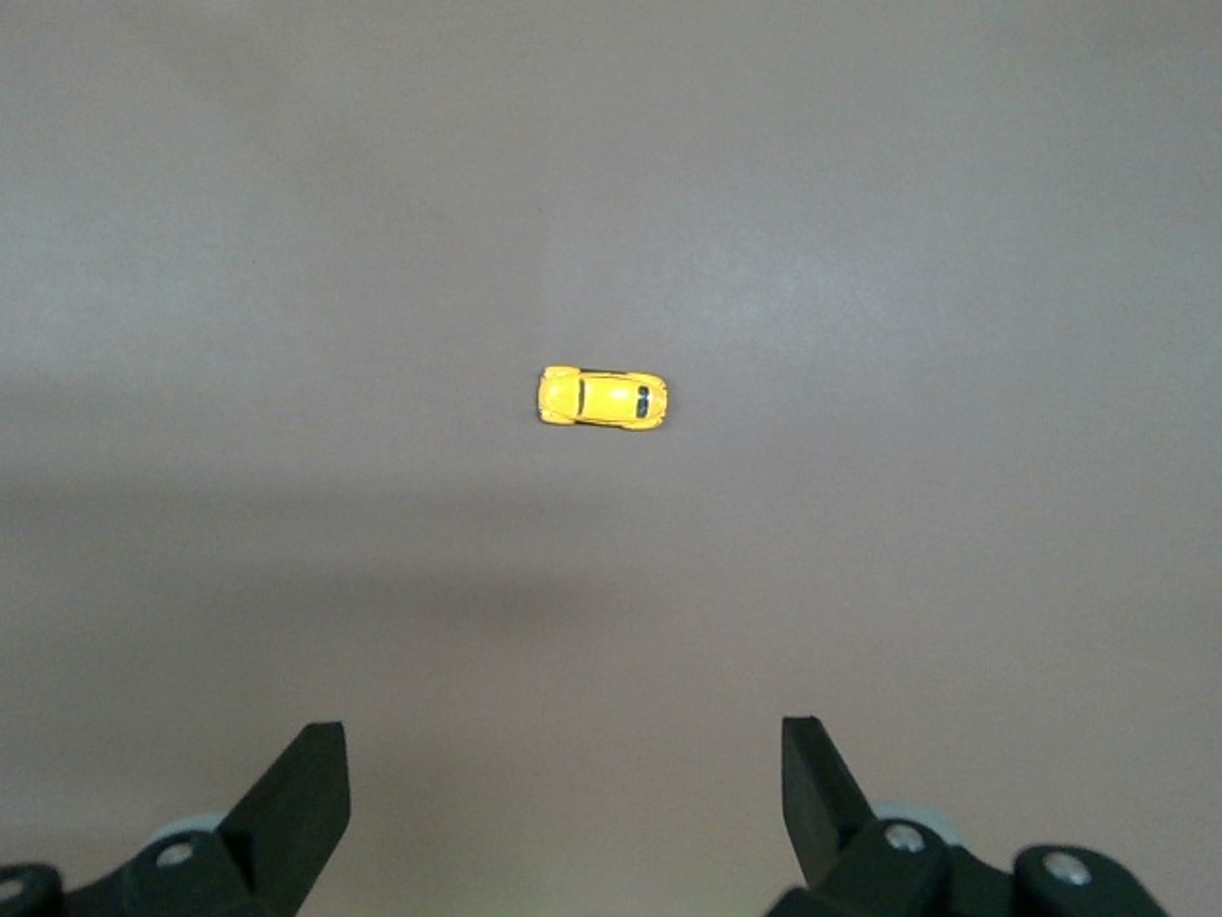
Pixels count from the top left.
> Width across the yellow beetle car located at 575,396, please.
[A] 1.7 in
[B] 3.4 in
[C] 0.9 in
[A]
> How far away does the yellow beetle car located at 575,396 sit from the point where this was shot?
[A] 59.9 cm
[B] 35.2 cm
[A]
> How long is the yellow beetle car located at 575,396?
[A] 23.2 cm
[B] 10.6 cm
[B]
